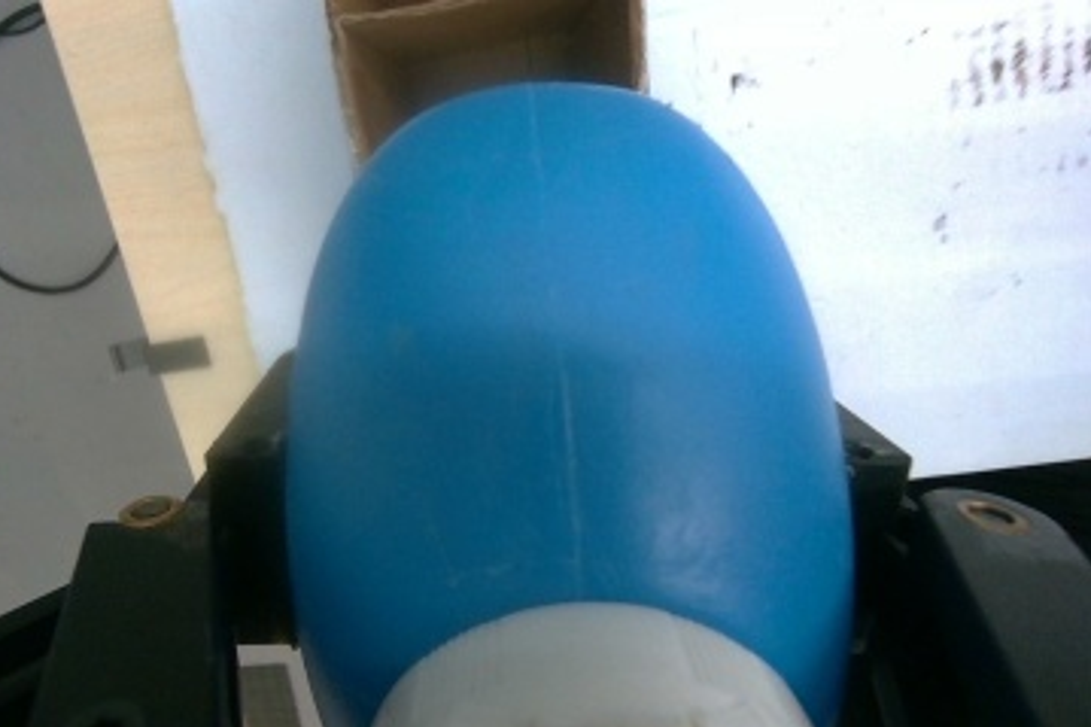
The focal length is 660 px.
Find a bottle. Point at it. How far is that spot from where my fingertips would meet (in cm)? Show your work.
Where the fingertips would meet: at (519, 403), depth ≈ 11.2 cm
Bottle: at (560, 412), depth ≈ 6.4 cm
Ahead = object depth - fingertip depth = 6.4 - 11.2 = -4.8 cm
Right of the fingertips ≈ 0.0 cm
Down from the fingertips ≈ -0.2 cm
Distance = √(ahead² + right² + down²) = √((-4.8)² + 0.0² + (-0.2)²) = 4.8 cm
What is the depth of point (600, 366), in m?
0.066
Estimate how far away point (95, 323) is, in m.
1.120
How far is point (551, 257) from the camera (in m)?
0.070
